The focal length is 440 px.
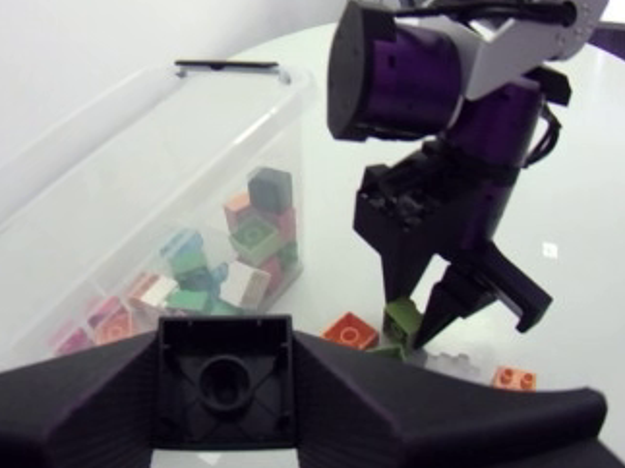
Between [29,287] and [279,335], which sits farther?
[29,287]

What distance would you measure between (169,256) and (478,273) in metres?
0.181

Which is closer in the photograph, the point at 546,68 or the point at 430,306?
the point at 546,68

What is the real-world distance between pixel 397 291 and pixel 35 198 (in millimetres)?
289

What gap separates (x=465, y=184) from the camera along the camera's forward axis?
0.226m

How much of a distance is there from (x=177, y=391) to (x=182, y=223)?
0.120 m

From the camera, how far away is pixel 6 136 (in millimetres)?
501

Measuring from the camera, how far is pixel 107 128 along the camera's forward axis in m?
0.344

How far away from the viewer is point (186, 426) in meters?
0.100

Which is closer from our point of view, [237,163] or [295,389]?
[295,389]

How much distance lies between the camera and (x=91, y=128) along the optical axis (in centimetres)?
33.1

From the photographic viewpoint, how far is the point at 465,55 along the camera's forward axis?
0.188 m

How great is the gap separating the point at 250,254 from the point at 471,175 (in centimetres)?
16.1

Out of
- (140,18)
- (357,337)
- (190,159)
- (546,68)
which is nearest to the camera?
(546,68)

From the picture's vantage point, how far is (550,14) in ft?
0.545

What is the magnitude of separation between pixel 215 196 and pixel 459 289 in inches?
6.15

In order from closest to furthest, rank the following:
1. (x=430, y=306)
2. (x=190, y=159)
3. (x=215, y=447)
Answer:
(x=215, y=447)
(x=430, y=306)
(x=190, y=159)

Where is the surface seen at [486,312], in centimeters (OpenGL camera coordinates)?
(14.7, -6.4, -34.3)

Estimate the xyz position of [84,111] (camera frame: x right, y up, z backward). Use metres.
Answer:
(-0.188, 0.105, -0.322)

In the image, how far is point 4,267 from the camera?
28.0 centimetres

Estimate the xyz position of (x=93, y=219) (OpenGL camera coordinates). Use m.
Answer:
(-0.189, 0.012, -0.349)

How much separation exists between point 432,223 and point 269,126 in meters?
0.109

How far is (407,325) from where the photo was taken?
0.308 metres
